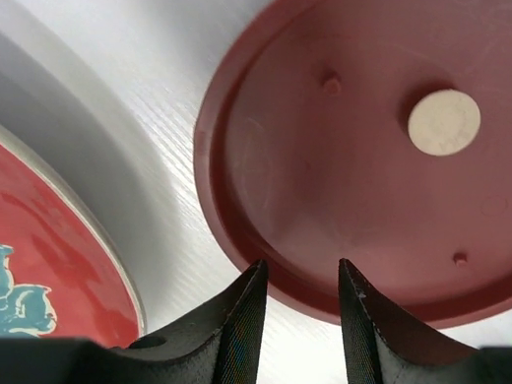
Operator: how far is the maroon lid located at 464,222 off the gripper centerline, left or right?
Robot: right by 61 millimetres
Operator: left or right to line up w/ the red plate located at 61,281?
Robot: left
